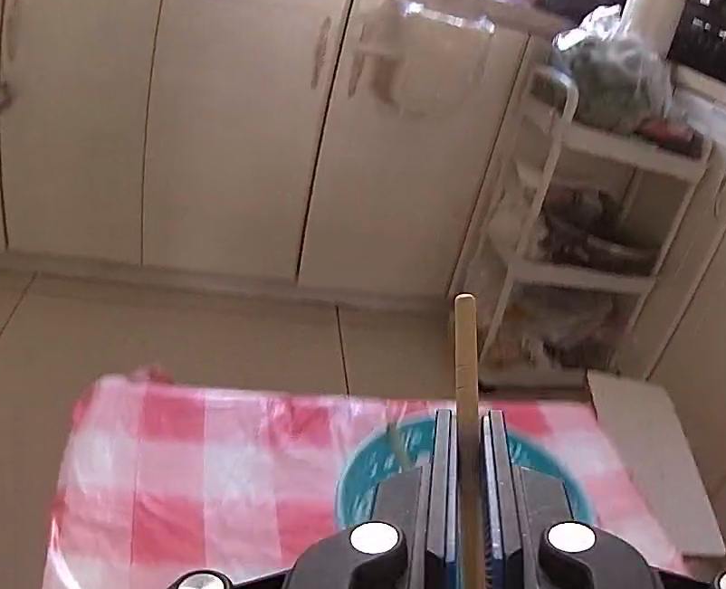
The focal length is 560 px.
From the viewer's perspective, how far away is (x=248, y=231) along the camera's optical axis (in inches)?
47.92

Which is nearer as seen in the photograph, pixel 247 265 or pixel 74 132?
pixel 74 132

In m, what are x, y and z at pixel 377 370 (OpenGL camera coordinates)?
(0.032, -0.169, -1.242)

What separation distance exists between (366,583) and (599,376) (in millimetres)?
922

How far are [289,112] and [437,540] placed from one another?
1086 mm

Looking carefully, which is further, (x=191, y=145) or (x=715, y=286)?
(x=191, y=145)

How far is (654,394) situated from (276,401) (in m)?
0.705

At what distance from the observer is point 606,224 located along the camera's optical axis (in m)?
1.083

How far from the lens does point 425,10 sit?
87.8cm

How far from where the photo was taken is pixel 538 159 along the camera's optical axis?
3.280ft

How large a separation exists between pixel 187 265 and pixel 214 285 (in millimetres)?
80

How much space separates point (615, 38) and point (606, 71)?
67 millimetres

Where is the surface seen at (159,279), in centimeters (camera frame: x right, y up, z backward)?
(-48.3, 3.4, -125.8)

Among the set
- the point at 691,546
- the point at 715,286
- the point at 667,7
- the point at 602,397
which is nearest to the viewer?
the point at 691,546

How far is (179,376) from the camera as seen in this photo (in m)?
1.091

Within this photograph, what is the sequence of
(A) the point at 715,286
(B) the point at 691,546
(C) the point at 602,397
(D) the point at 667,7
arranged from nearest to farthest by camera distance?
(B) the point at 691,546, (C) the point at 602,397, (A) the point at 715,286, (D) the point at 667,7

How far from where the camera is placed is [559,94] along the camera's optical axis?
90.5 centimetres

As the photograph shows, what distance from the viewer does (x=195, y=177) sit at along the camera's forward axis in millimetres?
1131

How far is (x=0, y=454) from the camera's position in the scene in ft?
2.685

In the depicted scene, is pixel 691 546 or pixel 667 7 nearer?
pixel 691 546

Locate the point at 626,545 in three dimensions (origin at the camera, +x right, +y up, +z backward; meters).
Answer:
(0.038, -0.038, -0.071)

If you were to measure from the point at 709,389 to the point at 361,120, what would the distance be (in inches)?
34.88

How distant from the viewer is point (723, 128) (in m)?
0.915
